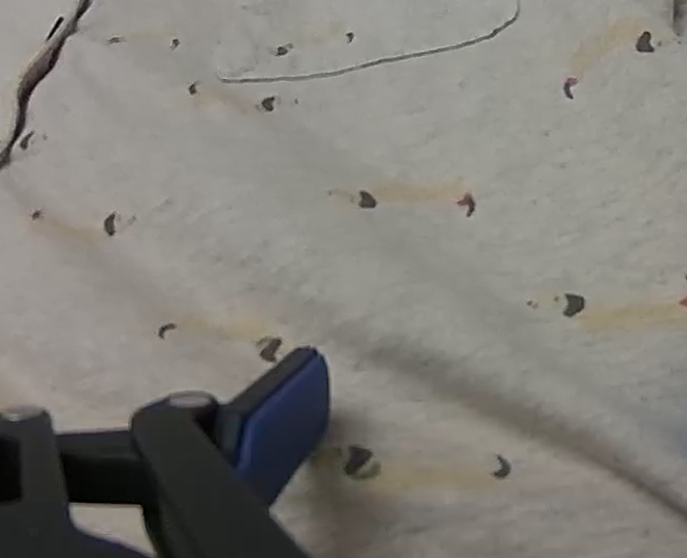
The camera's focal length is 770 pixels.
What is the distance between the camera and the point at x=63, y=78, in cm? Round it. Around 34 cm.
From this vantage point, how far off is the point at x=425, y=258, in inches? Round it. Its depth is about 9 in.
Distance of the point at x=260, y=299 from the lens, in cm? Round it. 23 cm.
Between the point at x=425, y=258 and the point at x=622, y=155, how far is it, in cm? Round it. Around 7 cm.
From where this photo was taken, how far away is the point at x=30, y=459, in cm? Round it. Somewhere near 9 cm.
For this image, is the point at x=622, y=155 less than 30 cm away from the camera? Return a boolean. true
